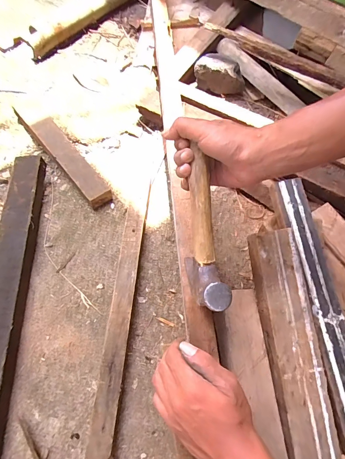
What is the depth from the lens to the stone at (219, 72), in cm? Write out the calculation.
Edges: (194, 76), (242, 76)
Physical size across the line of sight ≈ 11.6 cm
Size in pixels = 242 - 194 = 48 px
Focal length ≈ 310 px
Depth = focal length * physical size / size in pixels = 310 * 11.6 / 48 = 74.9 cm
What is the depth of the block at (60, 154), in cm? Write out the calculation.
Edges: (13, 107), (98, 208)
Physical size across the line of sight ≈ 27.6 cm
Size in pixels = sqrt((98 - 13)^2 + (208 - 107)^2) = 132 px
Depth = focal length * physical size / size in pixels = 310 * 27.6 / 132 = 64.8 cm
